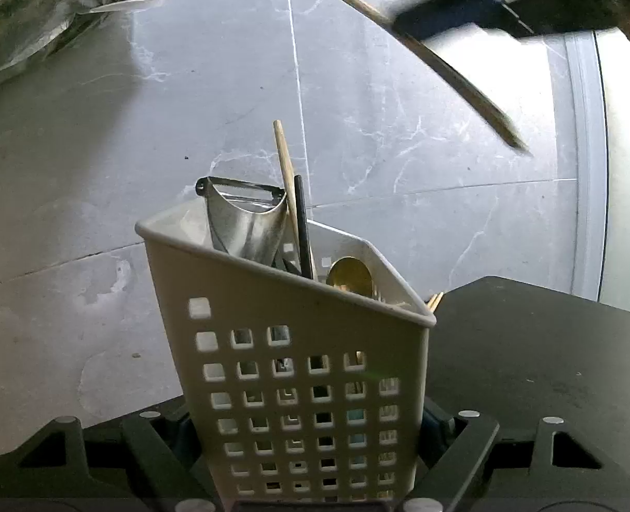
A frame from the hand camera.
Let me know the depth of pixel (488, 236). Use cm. That's 55.2 cm.
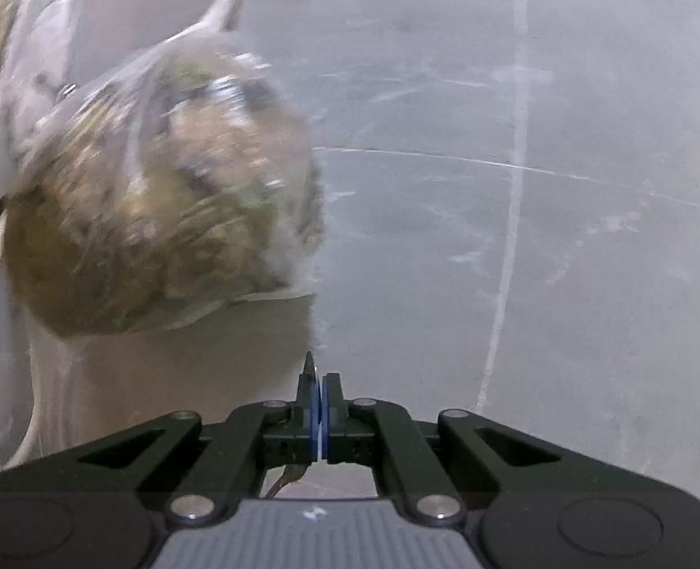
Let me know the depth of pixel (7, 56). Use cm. That's 37.7 cm.
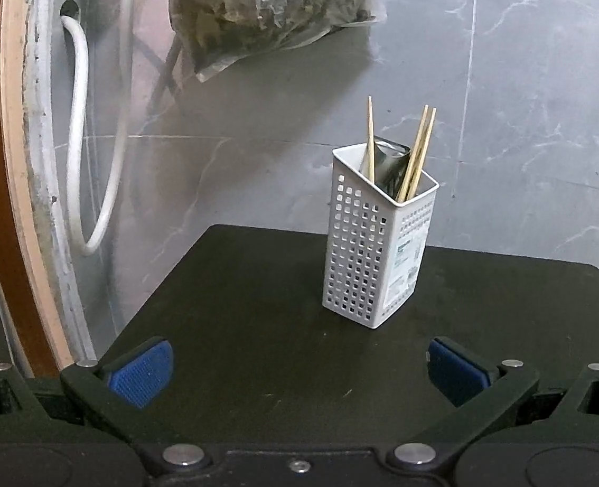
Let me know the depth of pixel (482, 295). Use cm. That's 47.9 cm.
